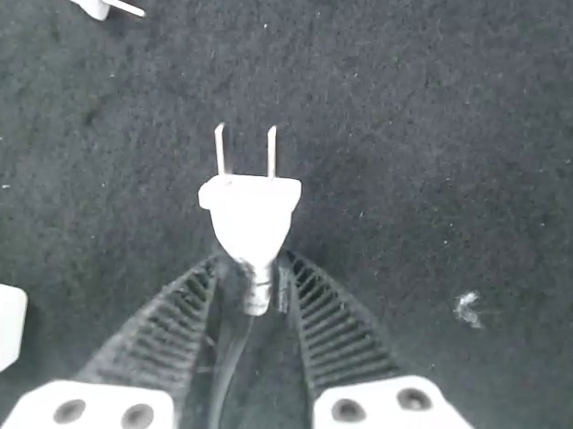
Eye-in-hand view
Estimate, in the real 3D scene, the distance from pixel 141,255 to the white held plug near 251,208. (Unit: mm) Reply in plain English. Straight-line distance, pixel 141,255 to the white held plug near 251,208: 68 mm.
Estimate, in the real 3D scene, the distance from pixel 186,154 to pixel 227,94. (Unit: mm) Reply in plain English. Straight-line distance, pixel 186,154 to pixel 227,94: 25 mm.
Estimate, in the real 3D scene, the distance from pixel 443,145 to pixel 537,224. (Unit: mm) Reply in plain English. Straight-line distance, pixel 443,145 to pixel 537,224: 44 mm.
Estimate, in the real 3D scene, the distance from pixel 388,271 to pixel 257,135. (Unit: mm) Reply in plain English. Straight-line distance, pixel 388,271 to pixel 257,135: 68 mm.
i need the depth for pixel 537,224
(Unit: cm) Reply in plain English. Pixel 537,224 appears at a camera distance of 15.1 cm.
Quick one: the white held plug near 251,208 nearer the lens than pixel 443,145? Yes
